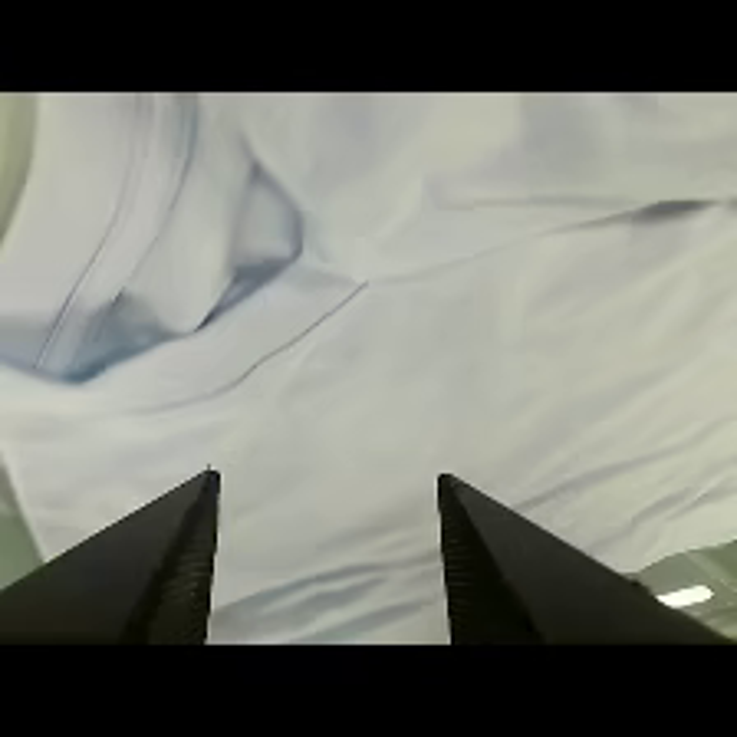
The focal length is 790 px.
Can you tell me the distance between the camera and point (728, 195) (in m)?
0.283

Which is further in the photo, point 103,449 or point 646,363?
point 646,363

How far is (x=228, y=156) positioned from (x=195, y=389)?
75 millimetres

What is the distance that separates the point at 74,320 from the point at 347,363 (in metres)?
0.088

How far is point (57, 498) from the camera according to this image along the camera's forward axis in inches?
9.68

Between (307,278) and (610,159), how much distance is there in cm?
10.4

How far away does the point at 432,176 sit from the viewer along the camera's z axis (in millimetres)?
224

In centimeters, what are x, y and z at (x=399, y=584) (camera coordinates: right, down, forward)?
(2.6, 9.4, 36.4)

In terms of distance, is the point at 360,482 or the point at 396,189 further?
the point at 360,482

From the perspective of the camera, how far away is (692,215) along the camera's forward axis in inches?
11.10

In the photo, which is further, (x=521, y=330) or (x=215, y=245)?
(x=521, y=330)

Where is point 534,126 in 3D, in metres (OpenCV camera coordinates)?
(0.055, -0.073, 0.228)

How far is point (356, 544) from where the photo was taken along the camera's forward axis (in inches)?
13.00

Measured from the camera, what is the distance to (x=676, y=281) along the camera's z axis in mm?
302

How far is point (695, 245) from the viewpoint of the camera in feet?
0.961

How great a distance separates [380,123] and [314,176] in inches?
0.86

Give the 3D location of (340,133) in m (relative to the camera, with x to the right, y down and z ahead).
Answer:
(-0.001, -0.064, 0.204)

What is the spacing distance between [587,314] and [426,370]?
0.067m

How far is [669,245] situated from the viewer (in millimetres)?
287

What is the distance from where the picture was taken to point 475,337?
0.905 feet

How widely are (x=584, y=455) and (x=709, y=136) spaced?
151mm
